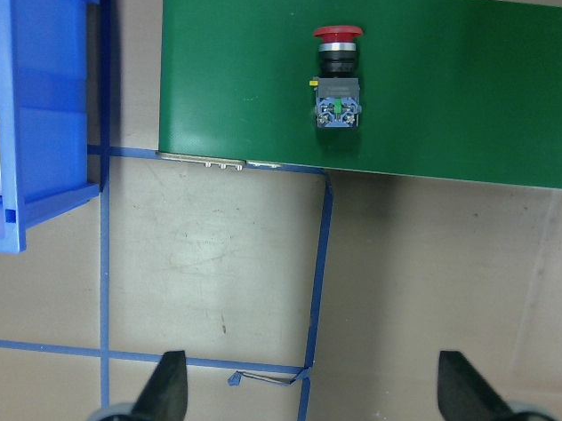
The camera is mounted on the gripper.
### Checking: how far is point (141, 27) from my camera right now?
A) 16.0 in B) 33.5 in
A

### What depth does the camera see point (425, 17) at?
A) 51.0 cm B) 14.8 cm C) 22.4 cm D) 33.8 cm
D

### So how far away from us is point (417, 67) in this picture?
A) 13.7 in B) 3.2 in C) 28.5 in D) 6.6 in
A

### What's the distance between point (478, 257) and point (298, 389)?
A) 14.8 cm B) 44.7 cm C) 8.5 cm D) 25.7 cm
D

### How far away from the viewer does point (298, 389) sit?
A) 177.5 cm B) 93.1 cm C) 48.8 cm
C

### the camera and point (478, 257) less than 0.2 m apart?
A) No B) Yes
A

